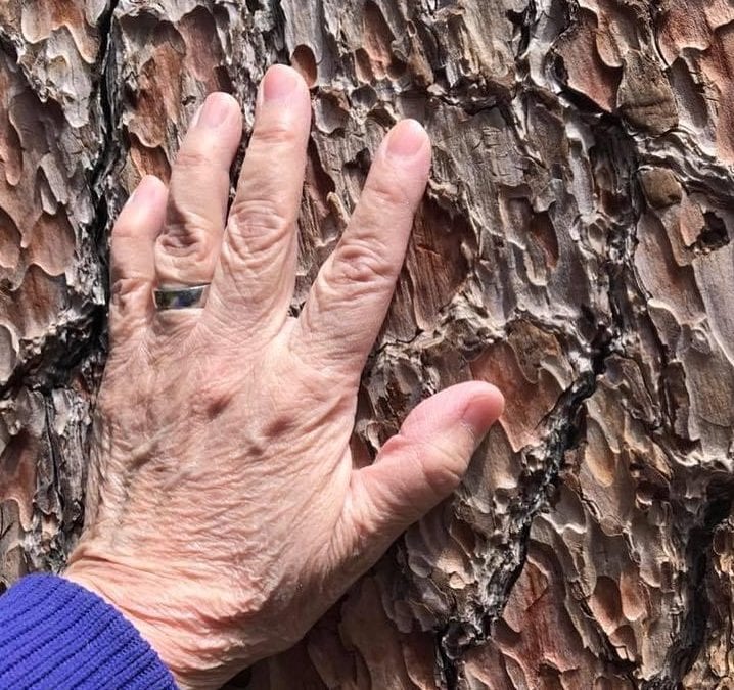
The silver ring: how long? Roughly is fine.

2 centimeters

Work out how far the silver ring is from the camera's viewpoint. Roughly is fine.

48 centimeters

